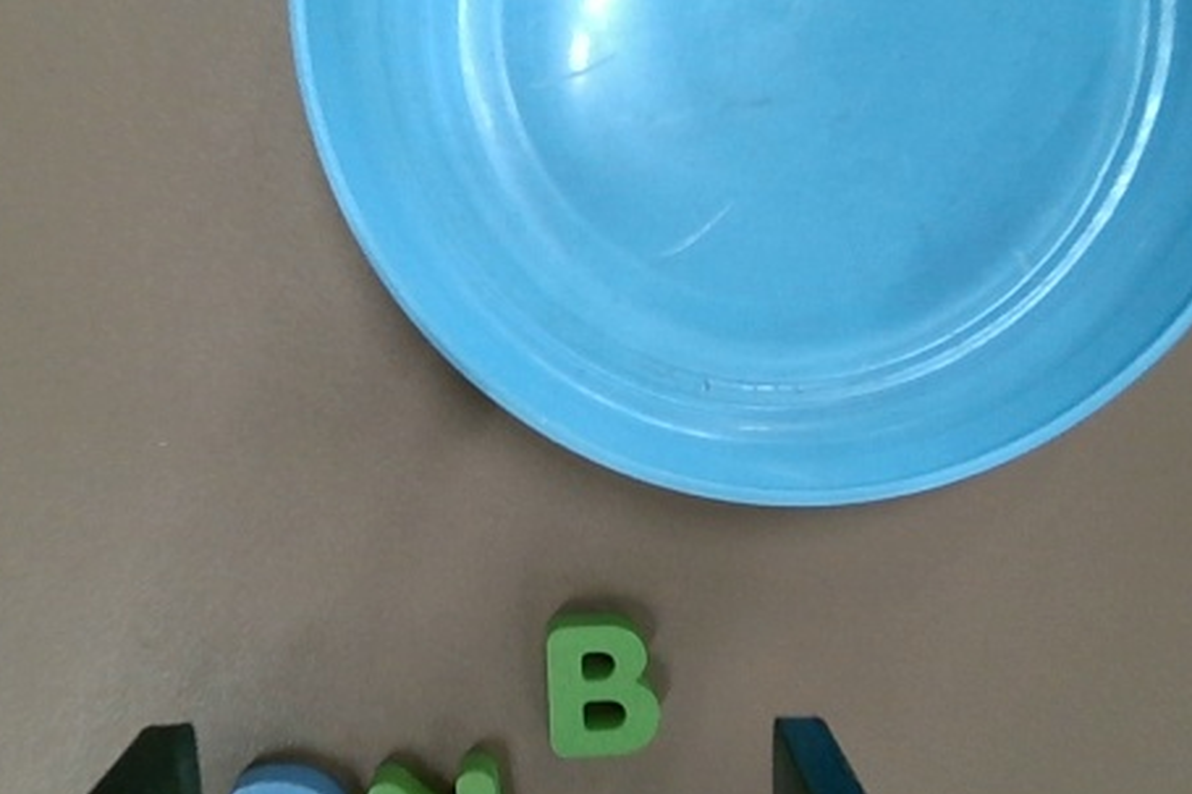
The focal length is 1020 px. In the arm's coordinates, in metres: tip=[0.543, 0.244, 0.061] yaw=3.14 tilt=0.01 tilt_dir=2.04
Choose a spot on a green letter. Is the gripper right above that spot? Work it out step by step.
Green letter: pixel (603, 703)
Where the gripper would land: (502, 598)
Error right in the picture ~ 0.023 m
Error up in the picture ~ -0.025 m
Picture right, in the arm's axes = (cos(yaw), sin(yaw)) = (cos(3.14), sin(3.14)) = (-1.000, 0.002)
Picture up, in the arm's axes = (-sin(yaw), cos(yaw)) = (-0.002, -1.000)
Move = error right * picture right + error up * picture up = 0.023 * (-1.000, 0.002) + (-0.025) * (-0.002, -1.000) = (-0.023, 0.025) m
Goal = tip + move = (0.543, 0.244) + (-0.023, 0.025) = (0.520, 0.269) m
Distance to move = sqrt((-0.023)**2 + 0.025**2) = 0.034 m
Lined up (within 0.02 m)? 0.034 >= 0.02, so no
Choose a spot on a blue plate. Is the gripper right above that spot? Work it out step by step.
Blue plate: pixel (800, 108)
Where the gripper would land: (502, 598)
Error right in the picture ~ 0.066 m
Error up in the picture ~ 0.108 m
Picture right, in the arm's axes = (cos(yaw), sin(yaw)) = (cos(3.14), sin(3.14)) = (-1.000, 0.002)
Picture up, in the arm's axes = (-sin(yaw), cos(yaw)) = (-0.002, -1.000)
Move = error right * picture right + error up * picture up = 0.066 * (-1.000, 0.002) + 0.108 * (-0.002, -1.000) = (-0.066, -0.108) m
Goal = tip + move = (0.543, 0.244) + (-0.066, -0.108) = (0.477, 0.136) m
Distance to move = sqrt((-0.066)**2 + (-0.108)**2) = 0.127 m
Lined up (within 0.02 m)? 0.127 >= 0.02, so no
